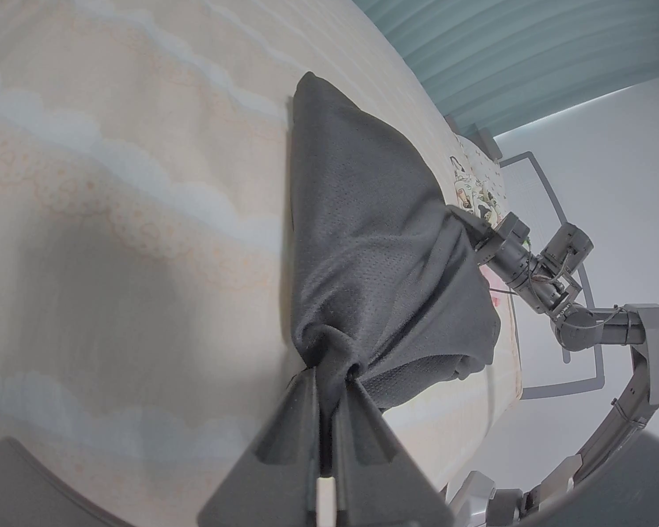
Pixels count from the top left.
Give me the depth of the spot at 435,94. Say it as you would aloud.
One hundred twenty-seven centimetres

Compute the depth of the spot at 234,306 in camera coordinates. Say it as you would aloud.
Eight centimetres

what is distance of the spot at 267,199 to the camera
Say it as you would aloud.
Ten centimetres

